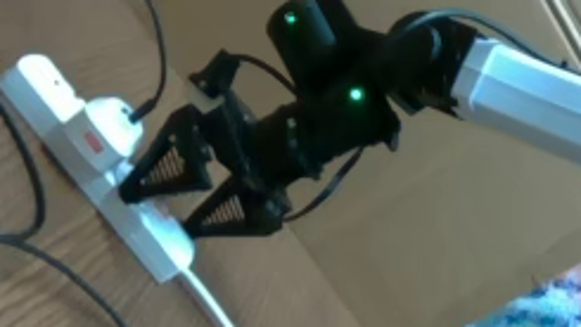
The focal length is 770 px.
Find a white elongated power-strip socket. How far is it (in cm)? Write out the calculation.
Pixel: (86, 129)
Endpoints: (29, 55), (192, 255)
Apparent size = √((192 - 29)² + (255 - 55)²) = 258 px
Real size ≈ 20.3 cm
Depth = focal length · real size / apparent size = 770 · 20.3 / 258 = 60.6 cm
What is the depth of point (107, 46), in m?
0.824
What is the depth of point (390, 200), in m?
1.019
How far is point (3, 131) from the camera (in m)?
0.554
